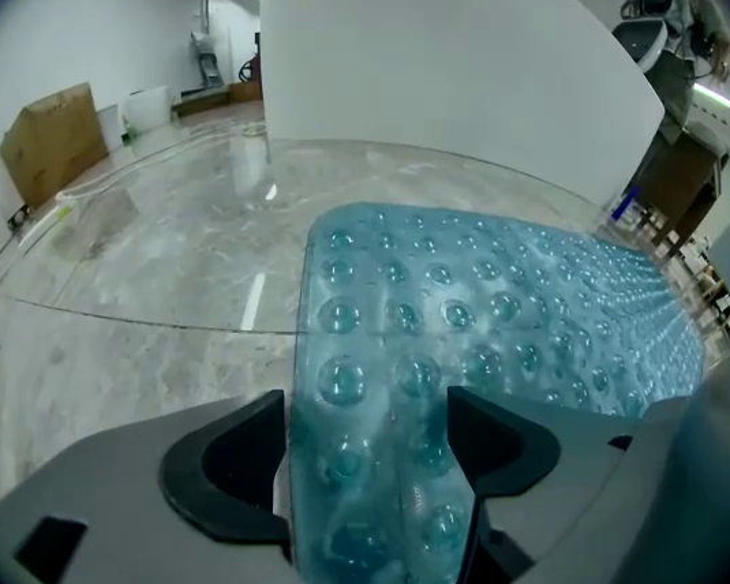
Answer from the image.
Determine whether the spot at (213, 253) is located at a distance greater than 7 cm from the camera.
Yes
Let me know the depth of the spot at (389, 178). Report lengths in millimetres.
About 296 mm
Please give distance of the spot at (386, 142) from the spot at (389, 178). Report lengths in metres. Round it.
About 0.25 m
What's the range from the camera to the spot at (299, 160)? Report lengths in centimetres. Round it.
About 32 cm
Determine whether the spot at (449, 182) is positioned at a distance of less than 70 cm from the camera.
Yes
